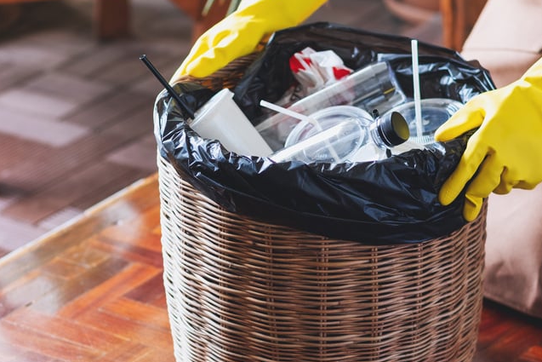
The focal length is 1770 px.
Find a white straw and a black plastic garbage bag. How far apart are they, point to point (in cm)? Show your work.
White straw: pixel (416, 89), depth ~ 186.9 cm
Black plastic garbage bag: pixel (329, 186), depth ~ 171.2 cm
Offset across the image ~ 13.8 cm
Depth offset = 186.9 - 171.2 = 15.7 cm
Distance = sqrt(offset across the image**2 + depth offset**2) = sqrt(13.8**2 + 15.7**2) = 20.9 cm
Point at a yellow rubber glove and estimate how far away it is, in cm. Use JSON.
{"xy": [537, 110], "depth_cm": 174.6}
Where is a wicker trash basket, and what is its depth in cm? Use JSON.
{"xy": [315, 319], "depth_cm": 179.9}
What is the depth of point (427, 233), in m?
1.759
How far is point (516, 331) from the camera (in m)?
2.132
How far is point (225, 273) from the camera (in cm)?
181.4
